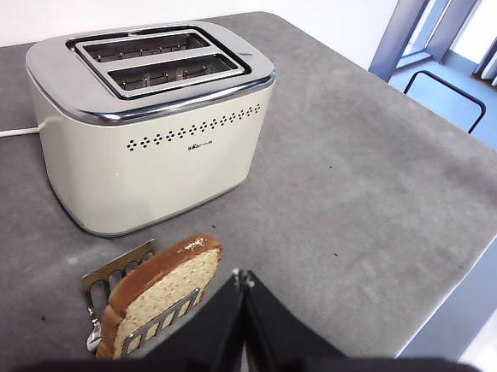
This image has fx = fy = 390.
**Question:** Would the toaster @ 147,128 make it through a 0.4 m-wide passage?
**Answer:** Yes.

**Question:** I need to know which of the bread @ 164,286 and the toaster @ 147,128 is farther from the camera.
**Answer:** The toaster.

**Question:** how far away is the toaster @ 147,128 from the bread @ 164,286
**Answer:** 0.151 m.

